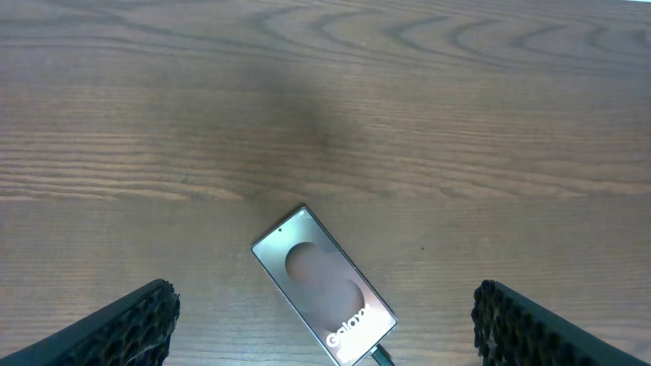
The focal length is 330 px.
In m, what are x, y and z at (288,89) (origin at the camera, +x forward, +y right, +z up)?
(0.430, -0.052, 0.121)

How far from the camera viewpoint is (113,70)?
1.333ft

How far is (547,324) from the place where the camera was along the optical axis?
0.071m

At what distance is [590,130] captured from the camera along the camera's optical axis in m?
0.473

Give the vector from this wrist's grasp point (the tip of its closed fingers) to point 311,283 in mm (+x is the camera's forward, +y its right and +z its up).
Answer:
(257, -17, -73)

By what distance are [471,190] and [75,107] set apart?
0.492m

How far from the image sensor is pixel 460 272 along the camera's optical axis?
385 millimetres

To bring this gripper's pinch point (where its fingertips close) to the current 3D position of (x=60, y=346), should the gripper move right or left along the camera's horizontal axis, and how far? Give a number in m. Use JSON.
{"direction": "left", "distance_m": 0.049}

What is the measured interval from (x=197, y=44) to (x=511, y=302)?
0.464m

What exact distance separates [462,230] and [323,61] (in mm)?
284

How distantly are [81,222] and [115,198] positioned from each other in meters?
0.040

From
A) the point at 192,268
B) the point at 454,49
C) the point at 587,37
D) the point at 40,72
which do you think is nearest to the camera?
the point at 192,268

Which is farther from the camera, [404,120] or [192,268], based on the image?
[404,120]

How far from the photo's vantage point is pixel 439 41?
0.488 meters

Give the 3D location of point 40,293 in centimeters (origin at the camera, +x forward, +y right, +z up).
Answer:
(32.4, -28.6, -10.9)

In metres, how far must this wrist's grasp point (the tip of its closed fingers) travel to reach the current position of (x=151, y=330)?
0.048

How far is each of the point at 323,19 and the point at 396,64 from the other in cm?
12.2

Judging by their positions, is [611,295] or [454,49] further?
[454,49]

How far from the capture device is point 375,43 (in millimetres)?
471

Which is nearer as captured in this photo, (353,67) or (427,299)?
(427,299)

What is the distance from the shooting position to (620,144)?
472 millimetres

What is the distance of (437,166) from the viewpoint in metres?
0.423

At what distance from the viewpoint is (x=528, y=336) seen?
0.077 m

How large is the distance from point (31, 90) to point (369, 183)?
416mm

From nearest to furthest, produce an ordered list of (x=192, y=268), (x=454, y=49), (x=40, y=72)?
1. (x=192, y=268)
2. (x=40, y=72)
3. (x=454, y=49)

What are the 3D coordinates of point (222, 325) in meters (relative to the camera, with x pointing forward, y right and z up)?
(0.336, -0.109, -0.146)

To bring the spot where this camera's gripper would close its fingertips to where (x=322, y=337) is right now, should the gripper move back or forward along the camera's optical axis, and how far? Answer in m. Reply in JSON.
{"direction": "forward", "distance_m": 0.246}
